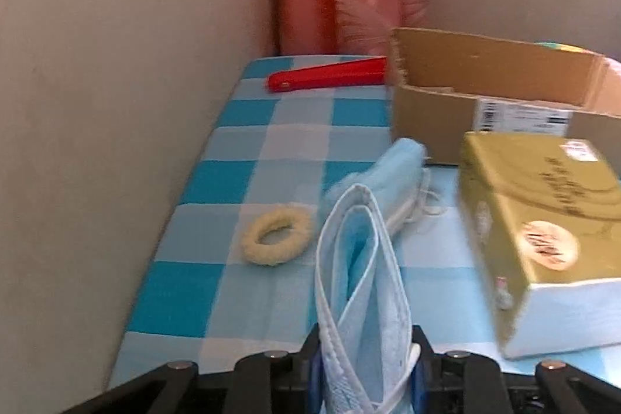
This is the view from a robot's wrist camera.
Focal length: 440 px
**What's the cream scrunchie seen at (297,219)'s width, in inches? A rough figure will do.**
around 2 inches

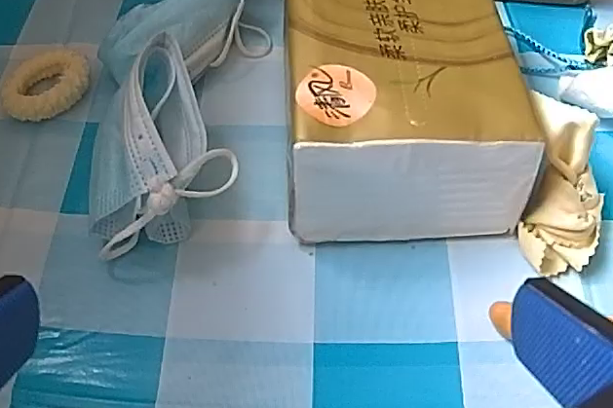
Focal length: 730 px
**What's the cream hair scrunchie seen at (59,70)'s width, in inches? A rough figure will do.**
around 2 inches

